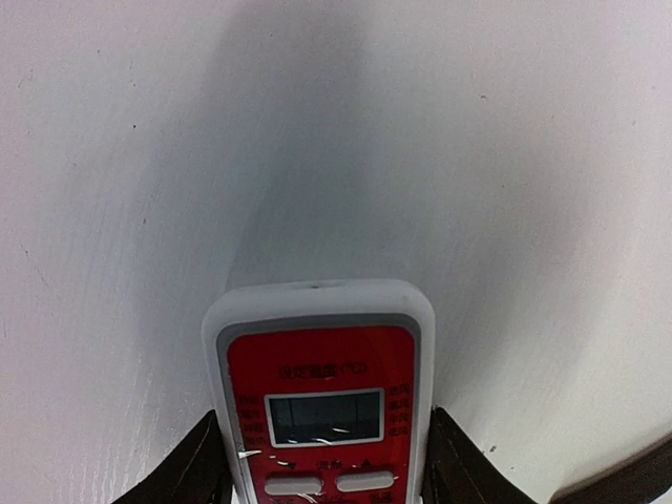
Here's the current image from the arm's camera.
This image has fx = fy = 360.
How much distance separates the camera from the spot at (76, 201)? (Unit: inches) 3.4
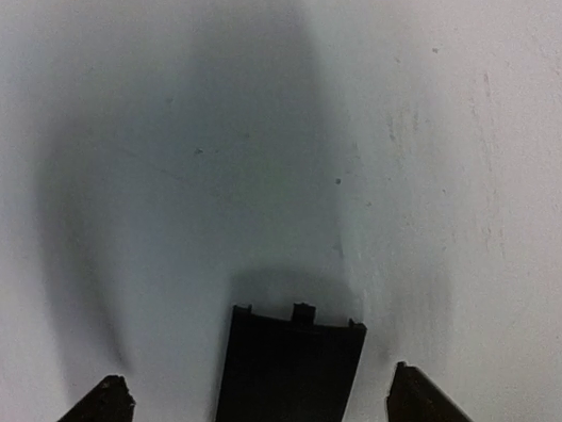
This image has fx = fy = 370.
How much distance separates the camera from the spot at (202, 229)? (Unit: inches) 4.0
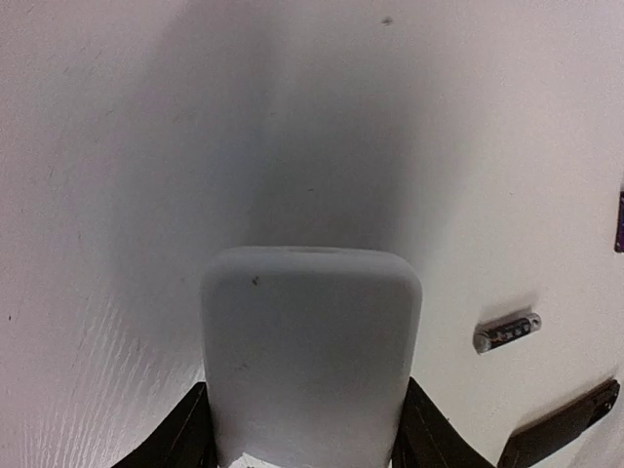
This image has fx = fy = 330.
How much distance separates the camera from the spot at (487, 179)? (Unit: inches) 5.1
